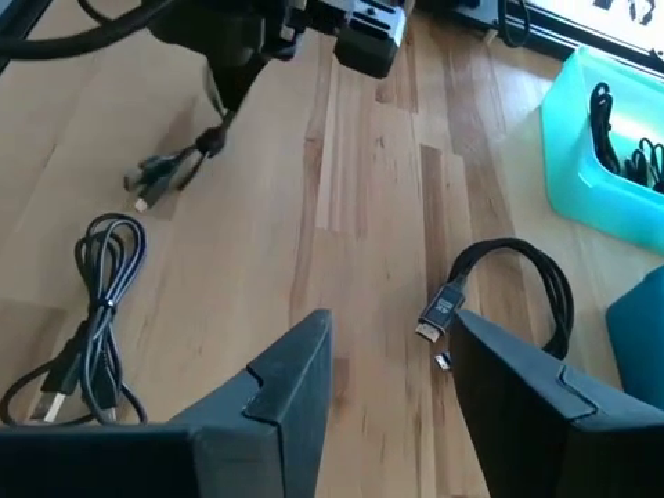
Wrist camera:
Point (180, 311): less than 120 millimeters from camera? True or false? False.
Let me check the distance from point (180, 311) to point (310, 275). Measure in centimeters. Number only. 8.6
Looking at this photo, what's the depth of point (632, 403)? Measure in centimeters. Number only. 6.1
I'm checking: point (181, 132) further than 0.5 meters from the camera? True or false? False.
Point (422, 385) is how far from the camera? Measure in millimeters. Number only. 290
